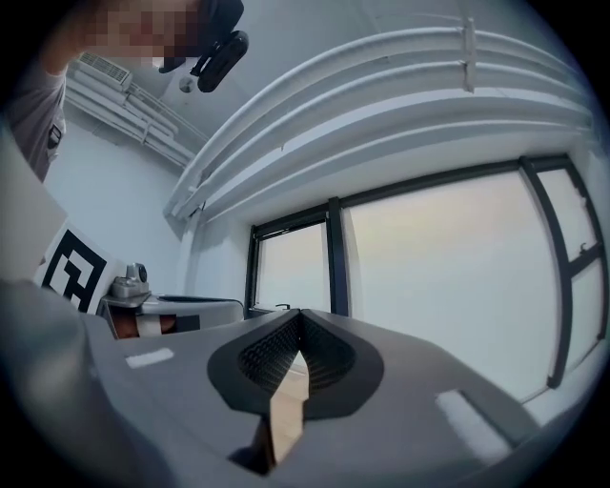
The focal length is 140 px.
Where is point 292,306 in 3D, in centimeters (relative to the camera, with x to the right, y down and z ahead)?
(-10.7, 51.1, 109.2)

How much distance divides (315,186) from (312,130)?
38.4cm

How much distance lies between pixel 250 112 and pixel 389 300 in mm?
1348

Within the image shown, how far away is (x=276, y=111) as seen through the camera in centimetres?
143.2

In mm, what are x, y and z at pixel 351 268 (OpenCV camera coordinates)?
(316, 178, 962)

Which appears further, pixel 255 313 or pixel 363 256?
pixel 255 313

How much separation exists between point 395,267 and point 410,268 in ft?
0.31

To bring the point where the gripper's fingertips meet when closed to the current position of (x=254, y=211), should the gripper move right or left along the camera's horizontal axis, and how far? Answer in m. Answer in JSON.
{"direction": "left", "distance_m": 0.462}

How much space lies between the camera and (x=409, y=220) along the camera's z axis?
0.82 metres

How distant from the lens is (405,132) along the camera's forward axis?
643mm

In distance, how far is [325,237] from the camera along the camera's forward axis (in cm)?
110.1

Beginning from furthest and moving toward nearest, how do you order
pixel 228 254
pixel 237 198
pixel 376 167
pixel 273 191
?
pixel 237 198, pixel 228 254, pixel 273 191, pixel 376 167

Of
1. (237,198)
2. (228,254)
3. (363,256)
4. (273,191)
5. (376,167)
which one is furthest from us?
(237,198)

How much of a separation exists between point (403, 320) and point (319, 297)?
56.7 centimetres

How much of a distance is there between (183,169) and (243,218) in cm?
159.8

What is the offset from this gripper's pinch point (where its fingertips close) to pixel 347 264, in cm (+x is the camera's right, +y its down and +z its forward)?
(28.9, 9.5, 83.6)

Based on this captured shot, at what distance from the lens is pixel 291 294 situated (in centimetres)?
112.6

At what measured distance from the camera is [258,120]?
5.330 ft

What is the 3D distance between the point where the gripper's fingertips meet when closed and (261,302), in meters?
1.32

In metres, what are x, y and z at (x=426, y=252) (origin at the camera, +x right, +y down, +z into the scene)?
(0.731, 0.058, 0.720)

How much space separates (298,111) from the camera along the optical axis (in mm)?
643

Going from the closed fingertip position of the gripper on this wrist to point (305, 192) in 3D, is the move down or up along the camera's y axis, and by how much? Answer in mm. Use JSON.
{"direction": "up", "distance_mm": 421}

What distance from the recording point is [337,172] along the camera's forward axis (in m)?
0.83

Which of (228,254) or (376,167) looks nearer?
(376,167)

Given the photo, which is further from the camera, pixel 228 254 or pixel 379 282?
pixel 228 254

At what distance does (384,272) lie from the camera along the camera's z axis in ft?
2.74

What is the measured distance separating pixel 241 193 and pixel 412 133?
1.47 m
